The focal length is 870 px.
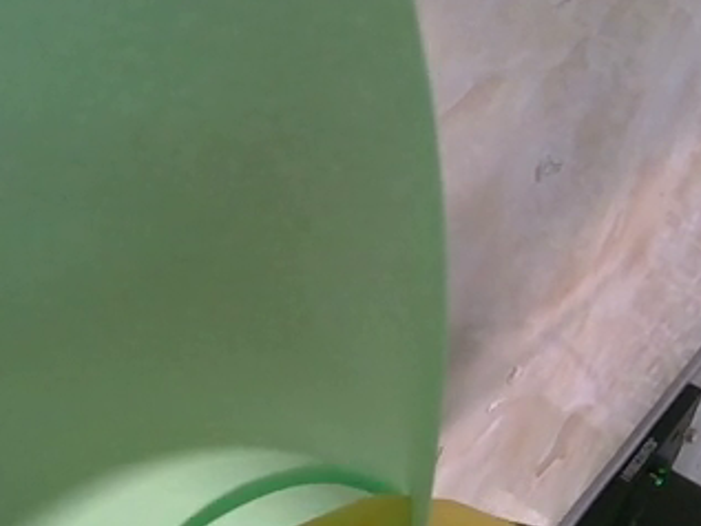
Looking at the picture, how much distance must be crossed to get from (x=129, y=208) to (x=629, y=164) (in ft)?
0.605

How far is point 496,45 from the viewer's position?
15.6cm

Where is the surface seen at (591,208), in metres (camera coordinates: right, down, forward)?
(0.068, -0.015, 0.241)

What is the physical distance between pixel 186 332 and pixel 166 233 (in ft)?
0.059

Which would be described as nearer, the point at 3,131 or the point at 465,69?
the point at 3,131

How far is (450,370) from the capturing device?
0.673ft

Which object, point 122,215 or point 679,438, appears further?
point 679,438

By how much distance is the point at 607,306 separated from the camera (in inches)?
11.83

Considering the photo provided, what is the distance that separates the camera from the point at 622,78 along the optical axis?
8.52 inches

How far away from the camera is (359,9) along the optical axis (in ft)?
0.386

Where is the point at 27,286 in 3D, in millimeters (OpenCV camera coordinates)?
(-35, 2, 96)

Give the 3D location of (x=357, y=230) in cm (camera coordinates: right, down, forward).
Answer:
(0.1, -0.5, 14.2)

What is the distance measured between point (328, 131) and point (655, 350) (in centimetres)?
32.4

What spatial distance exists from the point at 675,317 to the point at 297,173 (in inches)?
13.19

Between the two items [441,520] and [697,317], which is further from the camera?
[697,317]

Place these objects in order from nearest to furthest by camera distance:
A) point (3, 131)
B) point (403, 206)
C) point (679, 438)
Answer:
point (3, 131) → point (403, 206) → point (679, 438)

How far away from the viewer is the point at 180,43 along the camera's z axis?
96 millimetres

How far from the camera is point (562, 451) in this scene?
1.119ft

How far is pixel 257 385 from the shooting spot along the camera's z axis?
5.56 inches

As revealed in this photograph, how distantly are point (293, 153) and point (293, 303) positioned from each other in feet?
0.091

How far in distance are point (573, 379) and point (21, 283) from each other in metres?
0.242

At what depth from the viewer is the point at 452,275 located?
0.602 ft

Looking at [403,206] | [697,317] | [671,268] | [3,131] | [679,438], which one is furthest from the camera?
[679,438]
